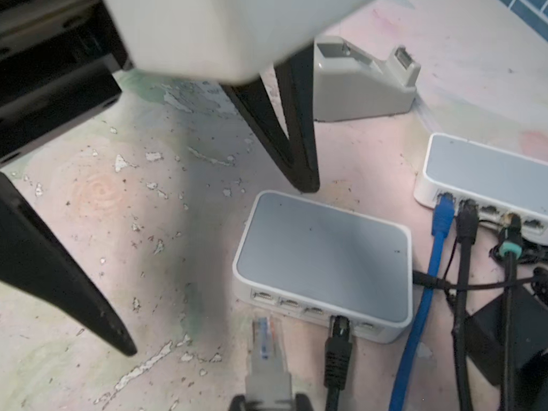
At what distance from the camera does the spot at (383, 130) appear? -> 34.7 cm.
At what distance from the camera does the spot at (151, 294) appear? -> 21.2 cm.
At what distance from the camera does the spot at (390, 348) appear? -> 21.9 cm.
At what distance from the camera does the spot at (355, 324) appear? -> 21.0 cm.
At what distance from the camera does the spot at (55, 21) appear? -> 9.4 cm.
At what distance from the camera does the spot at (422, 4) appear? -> 56.0 cm.
